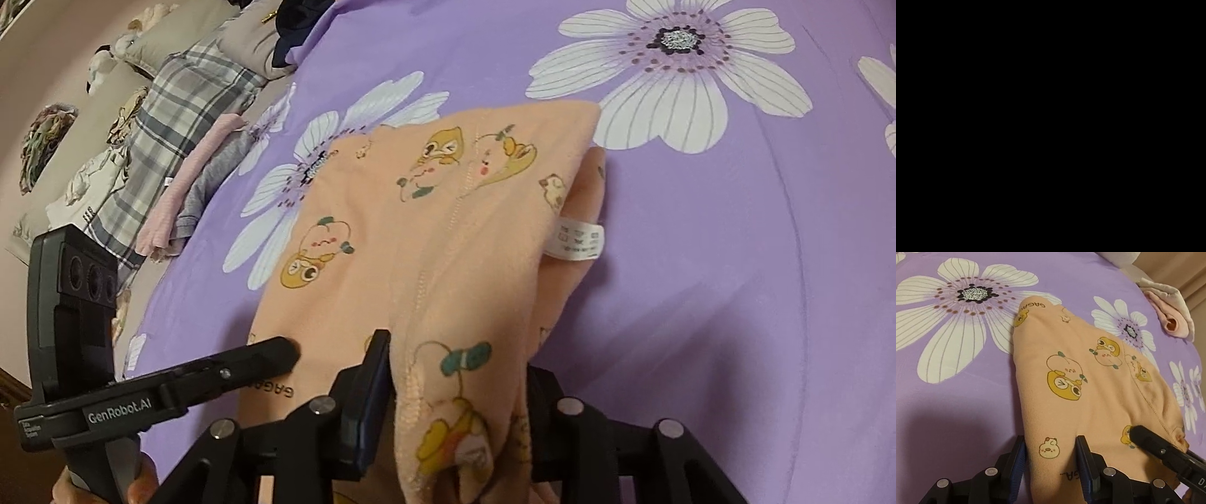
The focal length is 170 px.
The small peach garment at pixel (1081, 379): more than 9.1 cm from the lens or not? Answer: yes
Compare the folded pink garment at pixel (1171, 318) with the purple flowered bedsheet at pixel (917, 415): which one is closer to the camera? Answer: the purple flowered bedsheet
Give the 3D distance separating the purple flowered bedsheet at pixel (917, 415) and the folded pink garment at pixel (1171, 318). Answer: 66.5 cm
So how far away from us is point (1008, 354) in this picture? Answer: 16.0 cm
